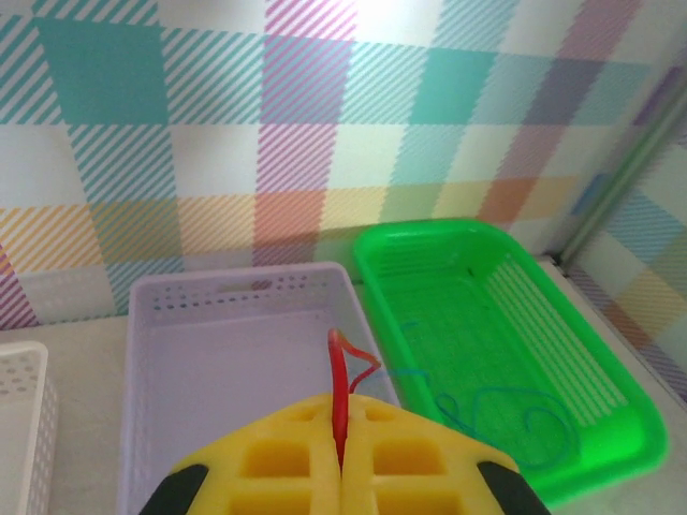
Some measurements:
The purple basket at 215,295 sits 52 cm from the camera.
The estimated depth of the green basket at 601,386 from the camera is 50 cm.
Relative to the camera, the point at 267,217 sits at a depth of 52 cm.
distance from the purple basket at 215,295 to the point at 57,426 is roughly 21 cm
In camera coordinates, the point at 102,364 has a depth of 48 cm.
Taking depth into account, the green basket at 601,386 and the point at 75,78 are 63 cm apart.
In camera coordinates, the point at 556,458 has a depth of 49 cm.
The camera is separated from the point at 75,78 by 35 cm.
